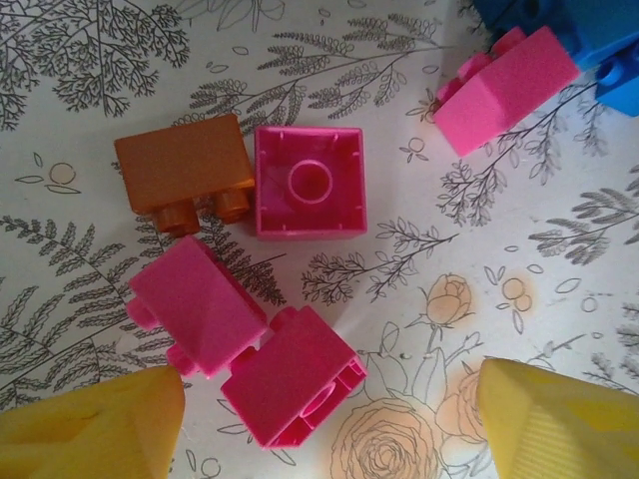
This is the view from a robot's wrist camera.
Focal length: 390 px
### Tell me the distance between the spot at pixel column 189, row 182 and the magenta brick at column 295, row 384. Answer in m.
0.057

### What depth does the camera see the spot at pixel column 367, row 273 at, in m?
0.135

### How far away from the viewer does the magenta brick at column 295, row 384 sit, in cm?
9.6

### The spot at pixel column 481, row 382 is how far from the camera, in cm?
9.2

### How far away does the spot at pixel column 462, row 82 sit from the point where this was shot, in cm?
12.8

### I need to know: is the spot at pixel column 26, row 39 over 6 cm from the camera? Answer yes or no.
Yes

